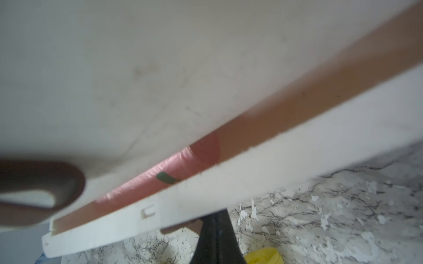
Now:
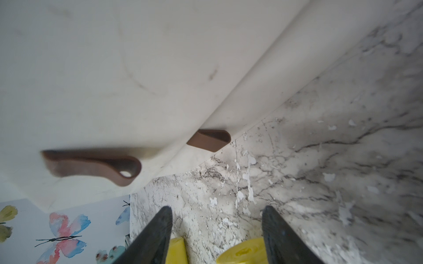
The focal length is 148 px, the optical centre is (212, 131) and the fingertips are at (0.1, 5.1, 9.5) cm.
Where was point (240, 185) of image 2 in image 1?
[243, 205]
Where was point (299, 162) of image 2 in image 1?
[295, 188]
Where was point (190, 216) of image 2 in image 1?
[180, 238]
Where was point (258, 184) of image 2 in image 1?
[261, 204]
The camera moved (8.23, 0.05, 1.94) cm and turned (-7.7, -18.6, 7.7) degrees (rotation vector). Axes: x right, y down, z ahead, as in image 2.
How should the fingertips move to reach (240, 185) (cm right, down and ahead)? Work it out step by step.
In image 1: (243, 205)
Lens distortion: small
Corrected for the turn = (243, 205) rotated by (7.7, 18.6, -7.7) degrees = (305, 181)
Parallax in x = 305 − 240 = 65 px
Pixels from centre = 305 − 212 = 93 px
Depth = (focal length × move right − pixels from centre × move ahead) / parallax = (148 × 8.23 − 93 × 1.94) / 65 = (1218.04 − 180.42) / 65 = 1037.62 / 65 = 16.0 cm
Right of the camera ≈ 3.0 cm
Down from the camera ≈ 5.5 cm
From the fingertips = (right, down, depth) − fingertips = (3.0, 5.5, 16.0) − (0.1, 5.1, 9.5) = (2.9, 0.4, 6.5) cm
Between the fingers? no
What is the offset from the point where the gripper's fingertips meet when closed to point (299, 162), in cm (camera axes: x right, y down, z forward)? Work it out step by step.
In image 1: (295, 188)
Lens distortion: small
Corrected for the turn = (295, 188) rotated by (7.7, 18.6, -7.7) degrees = (378, 161)
Parallax in x = 378 − 299 = 79 px
Pixels from centre = 378 − 212 = 166 px
Depth = (focal length × move right − pixels from centre × move ahead) / parallax = (148 × 8.23 − 166 × 1.94) / 79 = (1218.04 − 322.04) / 79 = 896 / 79 = 11.3 cm
Right of the camera = (x − centre x) × depth / focal length = (299 − 212) × 11.3 / 148 = 6.6 cm
Down from the camera = (y − centre y) × depth / focal length = (162 − 131) × 11.3 / 148 = 2.4 cm
From the fingertips = (right, down, depth) − fingertips = (6.6, 2.4, 11.3) − (0.1, 5.1, 9.5) = (6.5, -2.7, 1.8) cm
Between the fingers? no
